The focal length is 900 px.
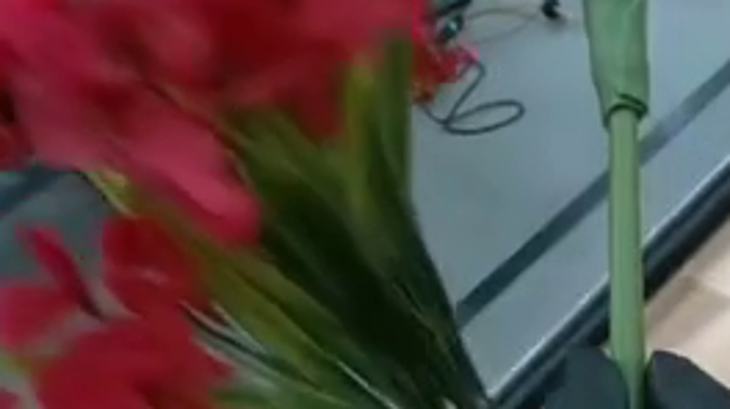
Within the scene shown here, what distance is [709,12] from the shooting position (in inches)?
95.13

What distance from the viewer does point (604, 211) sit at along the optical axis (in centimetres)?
198.4

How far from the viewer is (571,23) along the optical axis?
8.988 ft

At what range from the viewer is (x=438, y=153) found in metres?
2.538

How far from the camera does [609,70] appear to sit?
0.120 metres

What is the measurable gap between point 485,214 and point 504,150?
0.256 m

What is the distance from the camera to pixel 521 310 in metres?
1.874

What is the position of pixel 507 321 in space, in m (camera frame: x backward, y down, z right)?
(-1.876, 0.249, 0.305)

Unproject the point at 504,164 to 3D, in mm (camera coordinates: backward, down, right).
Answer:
(-2334, -105, 371)

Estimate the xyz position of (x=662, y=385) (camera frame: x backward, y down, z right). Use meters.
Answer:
(-0.090, 0.019, 0.031)

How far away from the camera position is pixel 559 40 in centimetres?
269.2

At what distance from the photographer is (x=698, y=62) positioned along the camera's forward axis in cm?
225.4

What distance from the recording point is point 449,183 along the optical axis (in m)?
2.399
